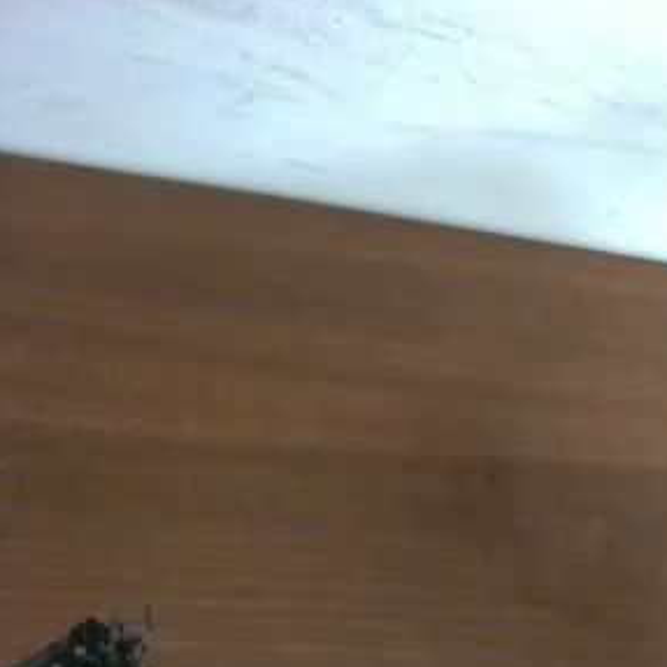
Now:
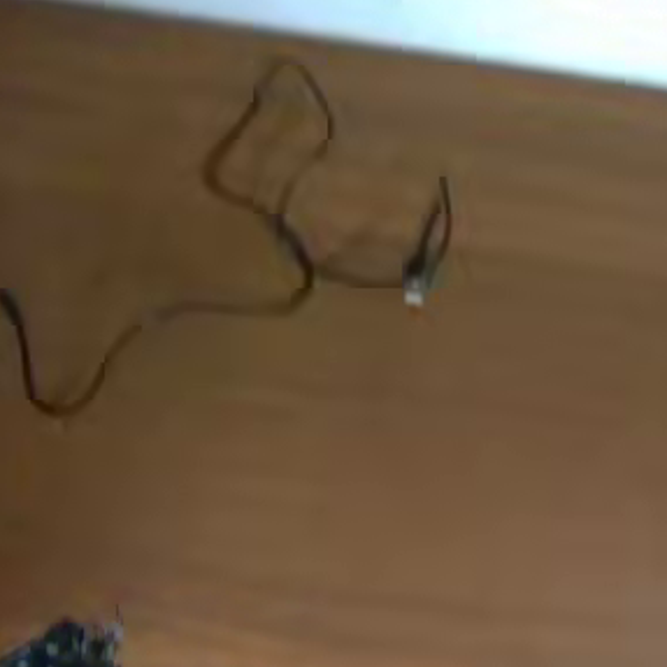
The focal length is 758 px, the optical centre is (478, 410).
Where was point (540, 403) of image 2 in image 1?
[312, 657]
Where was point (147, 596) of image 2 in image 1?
out of view
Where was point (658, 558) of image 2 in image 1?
out of view
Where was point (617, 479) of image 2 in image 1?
out of view
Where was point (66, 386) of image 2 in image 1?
out of view
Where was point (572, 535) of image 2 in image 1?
out of view
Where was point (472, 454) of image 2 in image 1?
out of view
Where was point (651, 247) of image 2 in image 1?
[442, 421]
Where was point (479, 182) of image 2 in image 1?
[208, 347]
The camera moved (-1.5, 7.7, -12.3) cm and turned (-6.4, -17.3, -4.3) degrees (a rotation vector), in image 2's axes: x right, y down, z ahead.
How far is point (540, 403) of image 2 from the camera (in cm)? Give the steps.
In image 1: (312, 657)
Lens distortion: small
Corrected for the turn = (312, 657) rotated by (6.4, 17.3, 4.3) degrees = (531, 557)
Parallax in y = 557 − 403 = 154 px
Pixels from centre = 557 − 410 = 147 px
Depth = (focal length × move down − pixels from centre × move ahead) / parallax = (758 × 7.7 − 147 × (-12.3)) / 154 = (5836.6 − (-1808.1)) / 154 = 7644.7 / 154 = 49.6 cm
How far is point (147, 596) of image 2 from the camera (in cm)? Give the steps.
In image 1: out of view, so can't triangulate
Depth ≈ 44.3 cm
